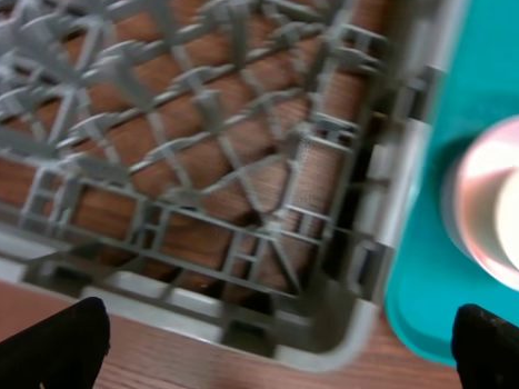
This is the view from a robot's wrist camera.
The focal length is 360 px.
Question: Forward gap along the tool axis between gripper tips and the grey dish rack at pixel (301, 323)?
A) 5 centimetres
B) 9 centimetres
C) 2 centimetres
D) 3 centimetres
Answer: B)

Question: Quick one: in the hand's frame, is the grey dish rack up or down from the tool line, and how far?
A) 9 centimetres down
B) 9 centimetres up
Answer: A)

Question: For the next grasp on the grey dish rack, shift left or shift right?
A) right
B) left
Answer: A)

